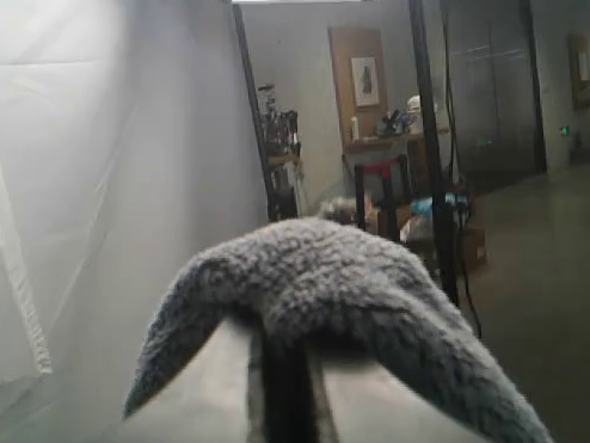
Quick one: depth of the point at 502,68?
17.4 ft
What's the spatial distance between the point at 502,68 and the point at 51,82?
16.7 ft
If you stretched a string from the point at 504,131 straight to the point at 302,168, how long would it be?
7.9 ft
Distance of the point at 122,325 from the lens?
3.0 ft
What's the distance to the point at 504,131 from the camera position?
17.6 ft
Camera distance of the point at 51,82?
2.8 ft
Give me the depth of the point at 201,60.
3.4 ft
